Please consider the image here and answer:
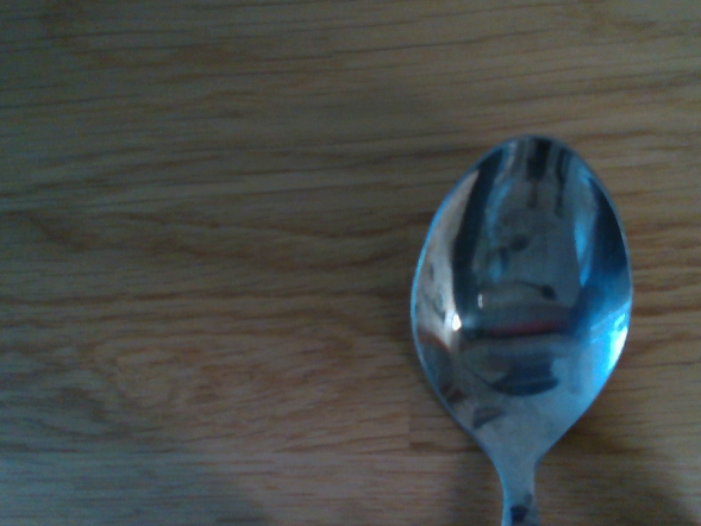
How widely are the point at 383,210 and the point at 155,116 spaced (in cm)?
5.4

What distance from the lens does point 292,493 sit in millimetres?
151

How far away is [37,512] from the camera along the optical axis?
0.152 m

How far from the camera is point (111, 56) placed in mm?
158

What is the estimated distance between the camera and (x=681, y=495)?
0.487 ft

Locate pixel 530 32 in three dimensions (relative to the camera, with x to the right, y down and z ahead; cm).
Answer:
(3.9, -5.0, 15.6)

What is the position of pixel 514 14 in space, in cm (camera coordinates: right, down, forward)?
(3.6, -5.4, 15.6)

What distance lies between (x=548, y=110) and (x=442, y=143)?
24 mm

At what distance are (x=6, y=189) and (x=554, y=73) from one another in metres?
0.120

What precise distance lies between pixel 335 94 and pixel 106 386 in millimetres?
79

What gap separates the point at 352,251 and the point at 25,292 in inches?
2.75

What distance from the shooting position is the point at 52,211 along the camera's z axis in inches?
6.16

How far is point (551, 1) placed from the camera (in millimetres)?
156

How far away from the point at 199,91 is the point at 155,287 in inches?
1.72

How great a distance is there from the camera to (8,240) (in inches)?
6.15

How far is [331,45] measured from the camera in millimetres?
157

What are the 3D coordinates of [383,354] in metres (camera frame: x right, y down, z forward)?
(0.007, 0.019, 0.152)

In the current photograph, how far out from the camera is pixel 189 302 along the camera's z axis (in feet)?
0.506
